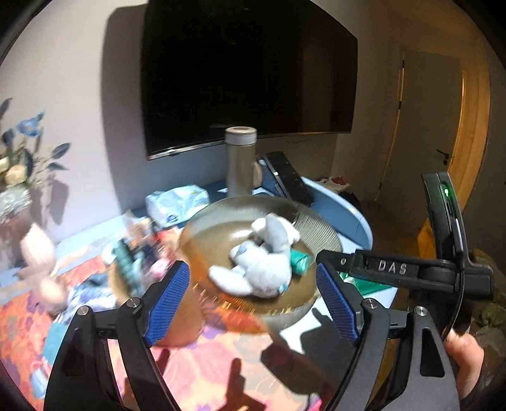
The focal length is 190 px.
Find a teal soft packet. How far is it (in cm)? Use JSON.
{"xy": [299, 261], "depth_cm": 31.8}
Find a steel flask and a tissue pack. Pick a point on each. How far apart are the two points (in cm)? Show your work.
Steel flask: pixel (240, 161), depth ≈ 43.4 cm
Tissue pack: pixel (177, 204), depth ≈ 41.3 cm
Gap across the image ≈ 17.2 cm
Depth gap = 43.4 − 41.3 = 2.1 cm
Total distance = √(gap across the image² + depth gap²) = √(17.2² + 2.1²) = 17.3 cm
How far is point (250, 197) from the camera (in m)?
0.419
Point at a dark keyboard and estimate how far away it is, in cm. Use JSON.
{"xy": [288, 179], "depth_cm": 44.8}
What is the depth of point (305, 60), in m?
0.478
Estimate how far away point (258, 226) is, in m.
0.343
